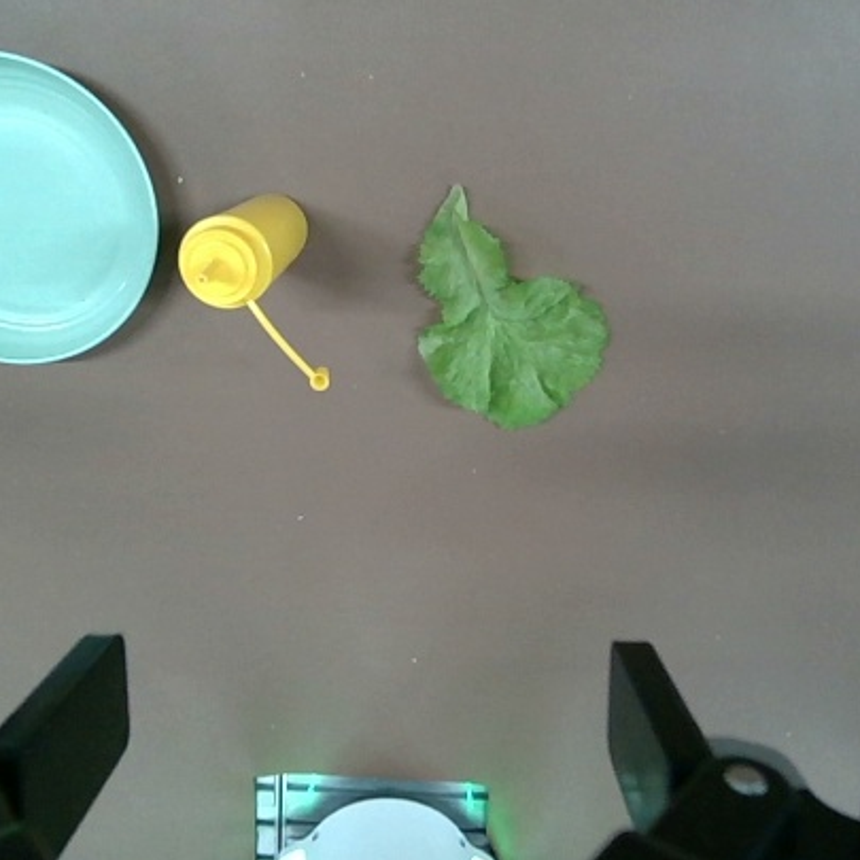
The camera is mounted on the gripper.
| the lettuce located at (506, 323) fingertip range | 16 in |
| fingertips to the bottle located at (238, 255) | 11 in |
